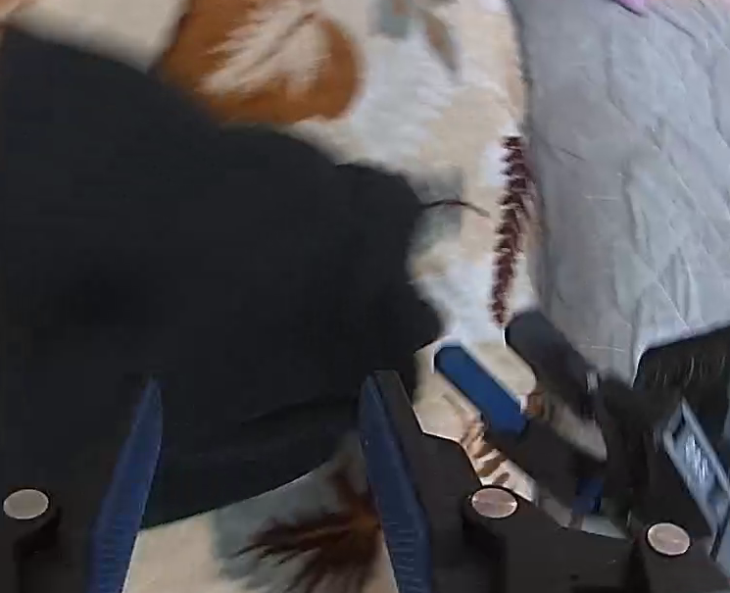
Identify whichever of the brown leaf @ 260,41 and the surface at 72,320 lies farther from the camera. Reply in plain English.
=> The brown leaf @ 260,41 is the farther one.
depth from camera for the surface at 137,578
Reply in plain English.
=> That's 20.9cm.
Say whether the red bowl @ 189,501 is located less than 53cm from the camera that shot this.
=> I'd need a view that shows the red bowl, and this one doesn't.
Depth check: is the grey quilt in front of the surface at 43,234 from the camera's point of view?
=> No
distance from the surface at 396,39 to the surface at 589,204? Reply in plain English.
=> It comes to 24.2cm.
